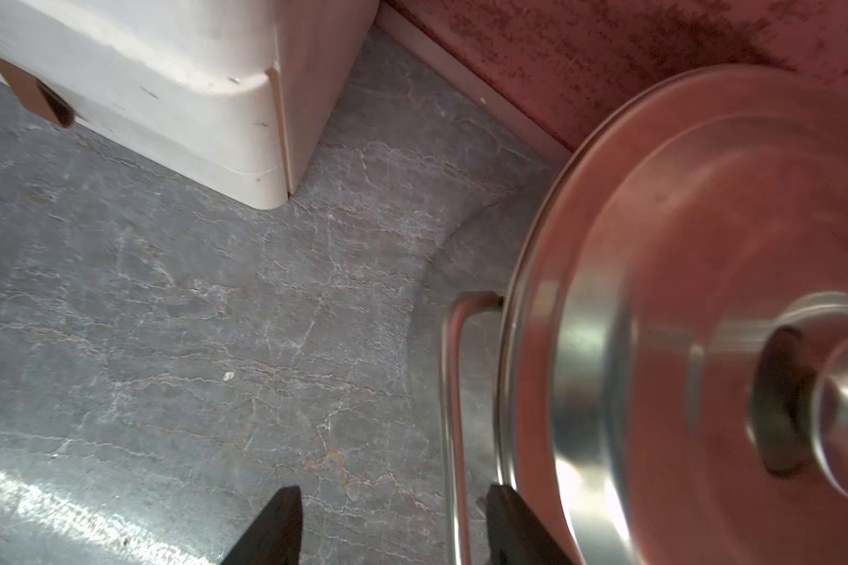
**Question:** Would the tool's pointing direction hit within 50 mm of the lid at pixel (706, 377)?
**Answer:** nope

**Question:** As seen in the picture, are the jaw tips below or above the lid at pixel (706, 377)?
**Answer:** below

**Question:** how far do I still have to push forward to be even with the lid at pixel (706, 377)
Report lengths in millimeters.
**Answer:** around 49 mm

